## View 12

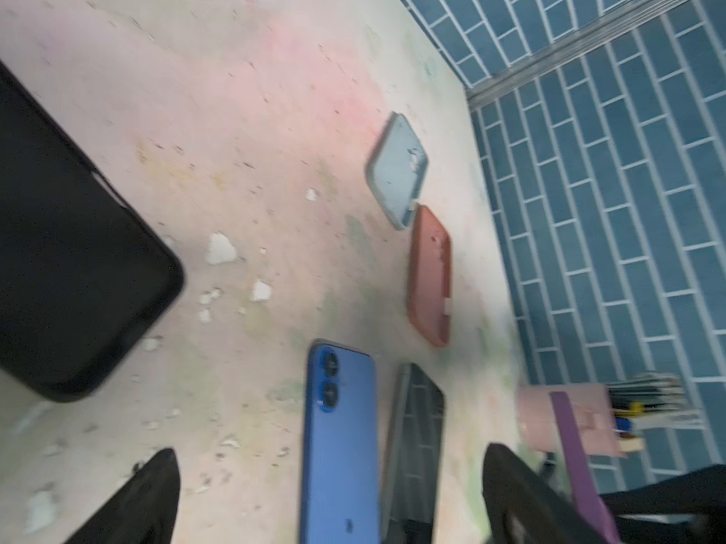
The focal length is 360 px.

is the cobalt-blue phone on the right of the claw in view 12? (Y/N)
Y
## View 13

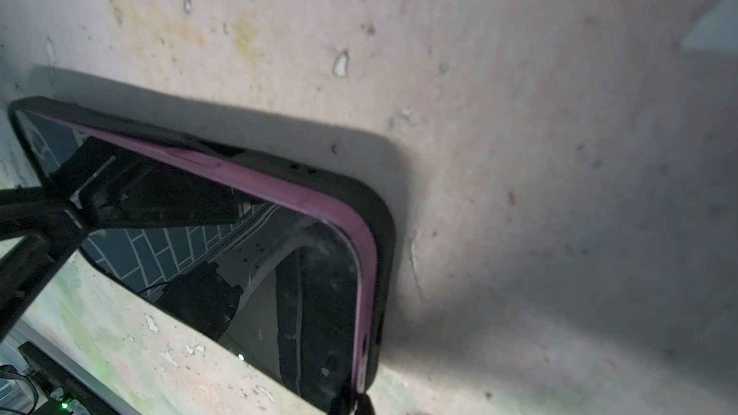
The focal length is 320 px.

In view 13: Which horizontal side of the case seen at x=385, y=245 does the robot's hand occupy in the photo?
left
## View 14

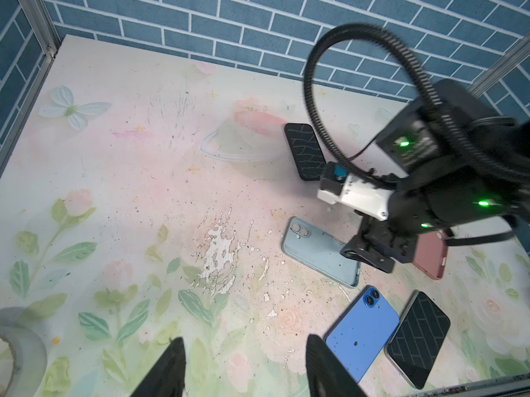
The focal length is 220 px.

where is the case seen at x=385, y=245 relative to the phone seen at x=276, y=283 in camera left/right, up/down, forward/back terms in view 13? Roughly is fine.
0.03 m to the right, then 0.01 m up, then 0.01 m back
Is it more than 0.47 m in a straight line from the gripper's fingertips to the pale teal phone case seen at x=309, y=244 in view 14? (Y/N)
N
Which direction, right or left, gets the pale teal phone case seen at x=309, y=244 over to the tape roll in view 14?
left
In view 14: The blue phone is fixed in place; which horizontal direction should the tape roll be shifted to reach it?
right
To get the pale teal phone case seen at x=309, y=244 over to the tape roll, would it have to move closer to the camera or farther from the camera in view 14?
closer
